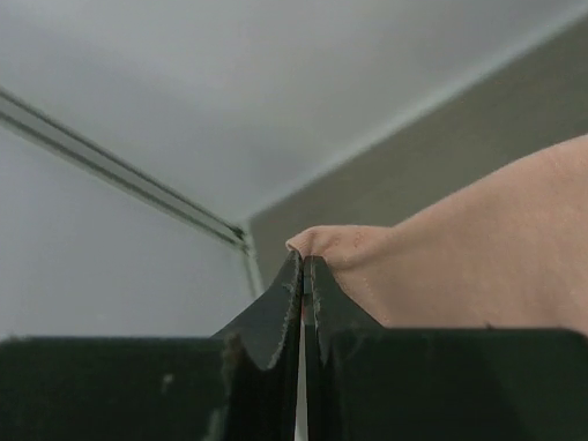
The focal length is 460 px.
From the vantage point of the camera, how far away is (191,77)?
570 mm

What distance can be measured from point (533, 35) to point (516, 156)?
7.81 inches

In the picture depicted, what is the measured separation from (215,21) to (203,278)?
373mm

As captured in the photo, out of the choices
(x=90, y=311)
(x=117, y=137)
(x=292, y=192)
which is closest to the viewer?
(x=90, y=311)

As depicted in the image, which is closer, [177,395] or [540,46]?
[177,395]

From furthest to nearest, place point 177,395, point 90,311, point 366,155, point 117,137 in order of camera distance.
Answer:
point 366,155
point 117,137
point 90,311
point 177,395

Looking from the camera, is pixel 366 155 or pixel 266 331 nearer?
pixel 266 331

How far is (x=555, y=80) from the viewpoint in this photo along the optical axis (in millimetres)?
607

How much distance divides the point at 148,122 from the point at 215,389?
624mm

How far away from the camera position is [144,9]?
486mm

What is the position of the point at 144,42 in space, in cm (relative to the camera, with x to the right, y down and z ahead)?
(-16.9, -20.3, 51.7)

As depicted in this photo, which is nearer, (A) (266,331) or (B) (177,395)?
(B) (177,395)

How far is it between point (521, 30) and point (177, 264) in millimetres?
608

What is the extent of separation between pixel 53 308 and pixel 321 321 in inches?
17.65

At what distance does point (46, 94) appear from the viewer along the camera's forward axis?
1.764 ft

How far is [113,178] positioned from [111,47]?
185 millimetres

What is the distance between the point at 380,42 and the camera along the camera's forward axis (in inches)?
23.40

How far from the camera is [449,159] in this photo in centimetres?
64.7

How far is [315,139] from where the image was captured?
713mm

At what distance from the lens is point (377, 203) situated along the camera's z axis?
2.241ft

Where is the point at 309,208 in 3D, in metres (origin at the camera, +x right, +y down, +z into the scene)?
(0.025, -0.020, 0.748)

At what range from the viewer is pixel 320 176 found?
0.761 metres

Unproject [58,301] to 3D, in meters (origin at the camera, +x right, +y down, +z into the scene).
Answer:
(-0.237, 0.082, 0.469)
